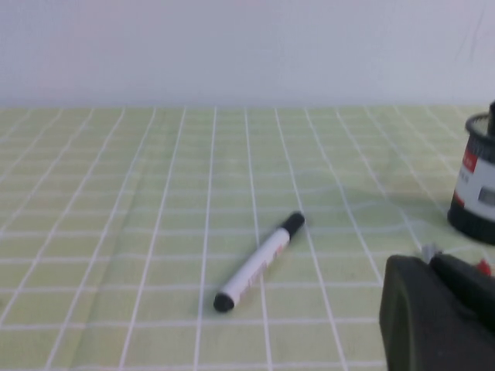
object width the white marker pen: 1.6 centimeters
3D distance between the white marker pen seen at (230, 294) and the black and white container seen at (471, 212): 23.4 centimeters
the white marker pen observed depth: 35.2 centimeters
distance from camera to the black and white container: 42.5 centimeters
